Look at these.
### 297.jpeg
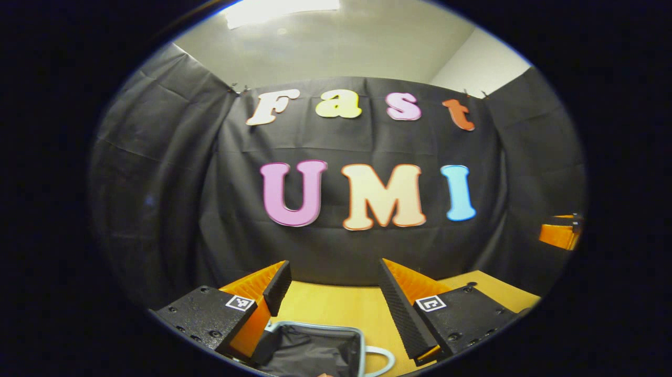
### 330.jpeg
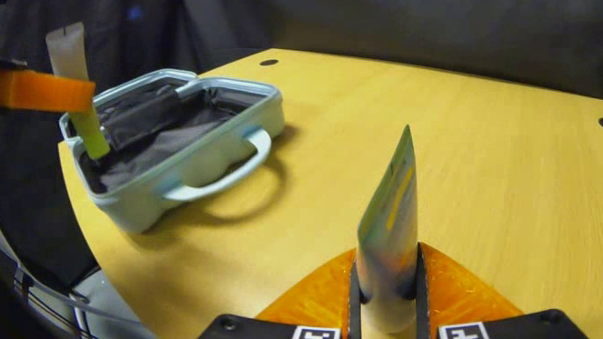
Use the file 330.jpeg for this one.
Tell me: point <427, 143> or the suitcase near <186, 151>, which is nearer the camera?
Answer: suitcase near <186, 151>
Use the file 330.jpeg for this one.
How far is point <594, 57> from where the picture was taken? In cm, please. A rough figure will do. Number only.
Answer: 33
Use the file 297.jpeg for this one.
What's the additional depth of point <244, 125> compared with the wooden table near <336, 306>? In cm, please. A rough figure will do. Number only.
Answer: 32
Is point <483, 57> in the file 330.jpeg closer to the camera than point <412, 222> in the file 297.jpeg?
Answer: yes
